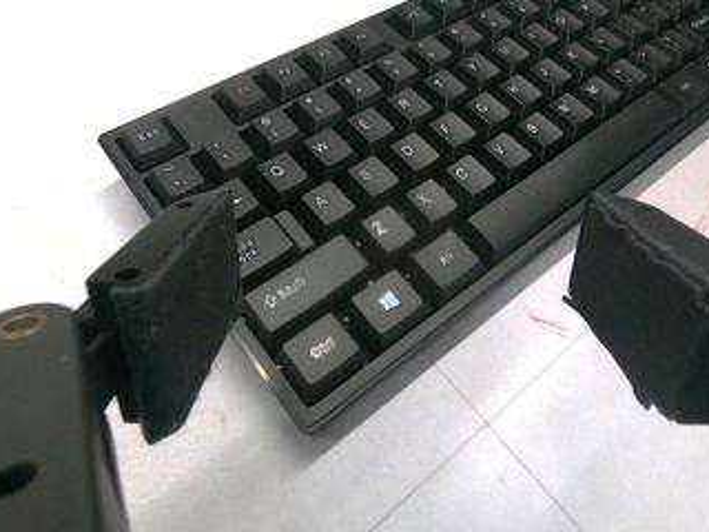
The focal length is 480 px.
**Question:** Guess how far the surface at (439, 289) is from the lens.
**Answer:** 14.3 centimeters.

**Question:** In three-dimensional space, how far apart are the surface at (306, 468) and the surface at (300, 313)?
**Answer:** 4.3 centimeters.

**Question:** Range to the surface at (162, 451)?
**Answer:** 13.4 centimeters.

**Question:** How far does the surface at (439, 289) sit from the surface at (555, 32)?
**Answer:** 14.4 centimeters.

